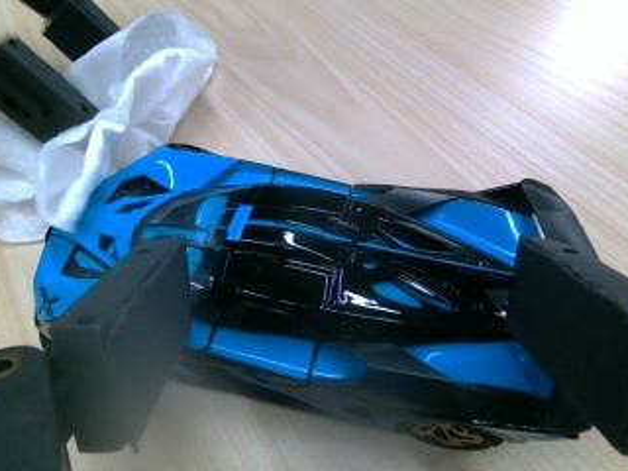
pixel x=246, y=446 depth from viewpoint = 10.7 centimetres.
pixel x=575, y=173 depth from viewpoint = 17.2 centimetres.
pixel x=330, y=53 depth from viewpoint = 22.2 centimetres.
pixel x=470, y=405 depth from viewpoint = 8.9 centimetres.
pixel x=356, y=287 depth from viewpoint = 9.9 centimetres.
pixel x=367, y=157 depth from viewpoint = 17.4 centimetres.
